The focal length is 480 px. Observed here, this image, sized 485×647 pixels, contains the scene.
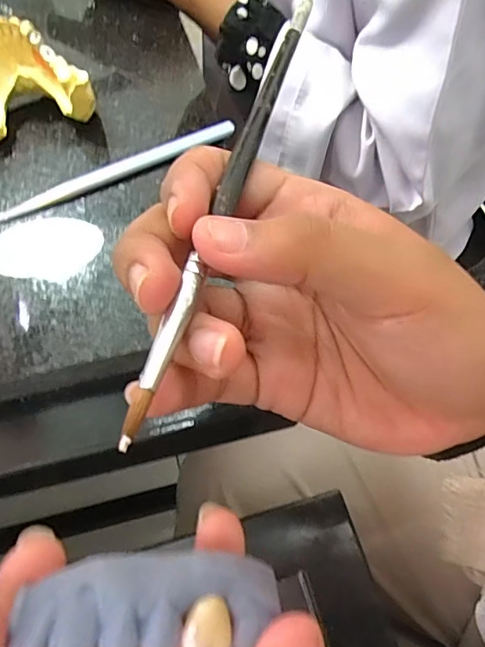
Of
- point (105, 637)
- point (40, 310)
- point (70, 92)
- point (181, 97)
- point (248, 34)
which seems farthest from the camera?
point (248, 34)

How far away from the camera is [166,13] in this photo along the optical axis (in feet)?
1.225

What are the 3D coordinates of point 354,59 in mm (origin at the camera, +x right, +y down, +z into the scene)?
(81, -189, 357)

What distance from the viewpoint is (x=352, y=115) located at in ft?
1.174

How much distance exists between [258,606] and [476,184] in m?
0.470

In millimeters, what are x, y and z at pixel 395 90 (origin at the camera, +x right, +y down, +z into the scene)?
(101, -153, 325)

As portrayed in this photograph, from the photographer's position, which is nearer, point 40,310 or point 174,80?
point 40,310

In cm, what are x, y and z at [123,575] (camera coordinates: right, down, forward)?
(-2.2, 4.7, 8.7)

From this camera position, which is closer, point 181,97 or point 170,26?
point 181,97

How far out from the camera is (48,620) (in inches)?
3.22

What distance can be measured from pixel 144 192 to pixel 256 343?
6.11 inches

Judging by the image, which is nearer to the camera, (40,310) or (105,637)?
(105,637)

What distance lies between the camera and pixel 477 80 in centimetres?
32.9

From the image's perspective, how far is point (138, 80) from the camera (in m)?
0.323

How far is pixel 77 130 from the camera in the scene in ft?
0.967

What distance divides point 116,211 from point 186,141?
60 mm

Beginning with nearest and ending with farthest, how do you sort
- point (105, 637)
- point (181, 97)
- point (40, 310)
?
point (105, 637)
point (40, 310)
point (181, 97)

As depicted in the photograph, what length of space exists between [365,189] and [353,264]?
0.282 metres

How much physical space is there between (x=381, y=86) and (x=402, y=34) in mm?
31

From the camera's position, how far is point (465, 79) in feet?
1.057

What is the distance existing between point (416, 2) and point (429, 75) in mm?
41

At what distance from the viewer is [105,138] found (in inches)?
11.65

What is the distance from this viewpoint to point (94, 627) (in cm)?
8.0
